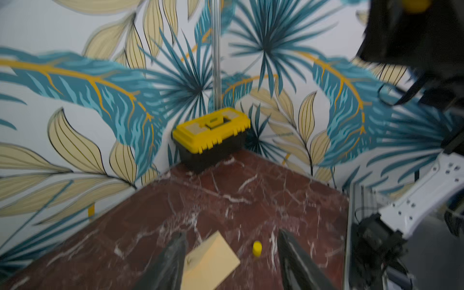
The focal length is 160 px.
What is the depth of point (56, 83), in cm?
40.2
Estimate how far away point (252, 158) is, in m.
0.84
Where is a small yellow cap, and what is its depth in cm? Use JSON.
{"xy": [257, 245], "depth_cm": 47.7}
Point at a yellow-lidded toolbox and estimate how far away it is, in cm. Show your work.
Location: (208, 137)
Endpoints: (206, 115), (222, 158)
Span in pixels = √((222 - 206)² + (158 - 115)²) = 46 px
Real span ≈ 20.9 cm
Depth = focal length × real span / span in pixels = 160 × 20.9 / 46 = 72.7 cm
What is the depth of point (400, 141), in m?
0.57
